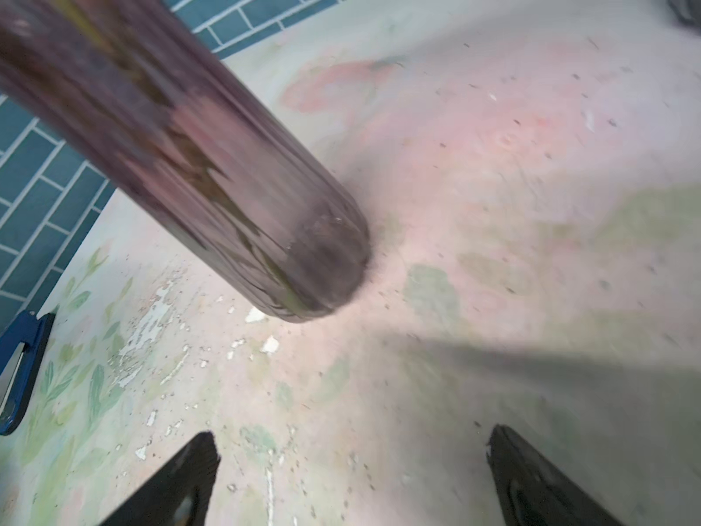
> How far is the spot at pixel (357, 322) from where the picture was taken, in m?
0.203 m.
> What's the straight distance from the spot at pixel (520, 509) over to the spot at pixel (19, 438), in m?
0.525 m.
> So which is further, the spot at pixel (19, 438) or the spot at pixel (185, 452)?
The spot at pixel (19, 438).
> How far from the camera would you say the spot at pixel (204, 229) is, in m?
0.151 m.
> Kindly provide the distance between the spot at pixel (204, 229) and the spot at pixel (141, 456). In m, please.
0.212 m.
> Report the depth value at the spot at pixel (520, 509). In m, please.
0.078 m.
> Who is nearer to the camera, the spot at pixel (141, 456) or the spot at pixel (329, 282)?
The spot at pixel (329, 282).
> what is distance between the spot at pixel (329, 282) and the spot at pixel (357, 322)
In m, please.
0.034 m.
